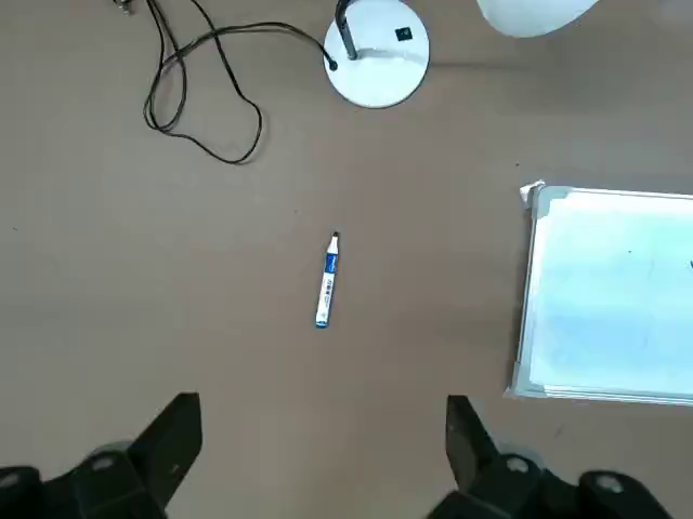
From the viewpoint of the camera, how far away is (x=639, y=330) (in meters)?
0.582

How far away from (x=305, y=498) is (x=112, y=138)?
1.958 feet

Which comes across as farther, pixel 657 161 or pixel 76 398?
pixel 76 398

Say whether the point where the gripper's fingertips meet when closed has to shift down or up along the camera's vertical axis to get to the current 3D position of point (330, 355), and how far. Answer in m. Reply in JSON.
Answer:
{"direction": "down", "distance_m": 0.079}

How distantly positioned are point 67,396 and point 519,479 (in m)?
0.723

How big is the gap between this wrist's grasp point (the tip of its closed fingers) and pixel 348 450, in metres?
0.515

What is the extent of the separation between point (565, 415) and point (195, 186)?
62.5 centimetres

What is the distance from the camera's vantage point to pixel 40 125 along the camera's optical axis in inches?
23.16

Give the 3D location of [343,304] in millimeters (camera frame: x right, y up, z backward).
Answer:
(-6, -55, -599)

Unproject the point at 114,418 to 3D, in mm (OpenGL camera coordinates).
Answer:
(-353, -232, -629)

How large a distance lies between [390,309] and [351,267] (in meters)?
0.082

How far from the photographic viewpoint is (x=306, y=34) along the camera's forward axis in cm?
56.2

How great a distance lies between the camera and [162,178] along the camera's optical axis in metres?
0.590

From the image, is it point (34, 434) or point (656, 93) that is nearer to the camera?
point (656, 93)

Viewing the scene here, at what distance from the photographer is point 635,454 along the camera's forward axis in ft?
1.989

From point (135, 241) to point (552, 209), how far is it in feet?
1.922

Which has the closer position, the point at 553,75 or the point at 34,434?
the point at 553,75

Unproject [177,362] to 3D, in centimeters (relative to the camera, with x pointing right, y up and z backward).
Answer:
(-25.2, -14.4, -61.6)

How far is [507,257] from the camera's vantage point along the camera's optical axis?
23.01 inches

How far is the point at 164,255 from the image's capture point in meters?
0.601

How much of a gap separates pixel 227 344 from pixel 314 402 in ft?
0.501

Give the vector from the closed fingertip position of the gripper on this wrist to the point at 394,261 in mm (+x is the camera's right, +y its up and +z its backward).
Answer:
(73, 57, -435)

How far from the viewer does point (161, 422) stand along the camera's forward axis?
11.7cm

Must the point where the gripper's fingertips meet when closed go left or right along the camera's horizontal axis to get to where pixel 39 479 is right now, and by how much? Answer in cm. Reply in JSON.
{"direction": "left", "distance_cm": 6.4}

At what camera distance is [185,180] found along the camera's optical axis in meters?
0.589
